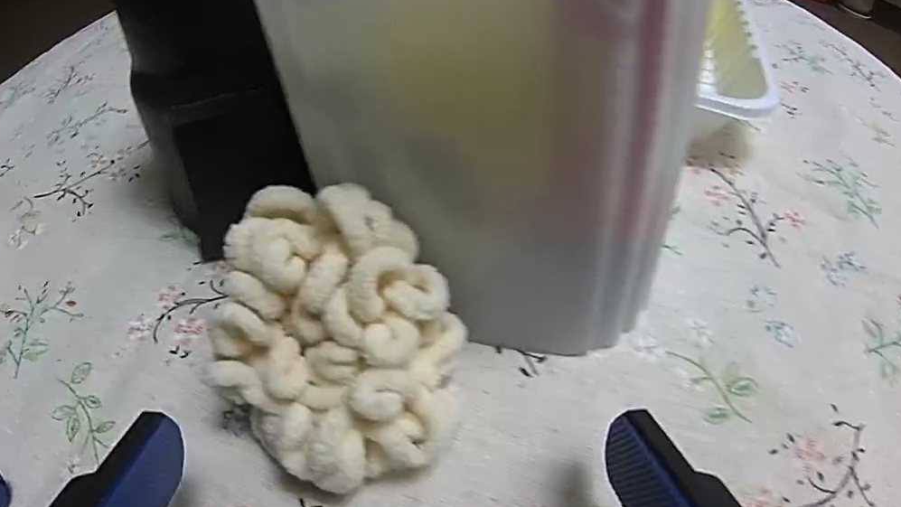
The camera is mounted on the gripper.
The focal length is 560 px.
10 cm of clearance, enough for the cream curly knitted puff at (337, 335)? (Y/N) Y.
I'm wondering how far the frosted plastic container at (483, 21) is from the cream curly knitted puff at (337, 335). Around 7 cm.
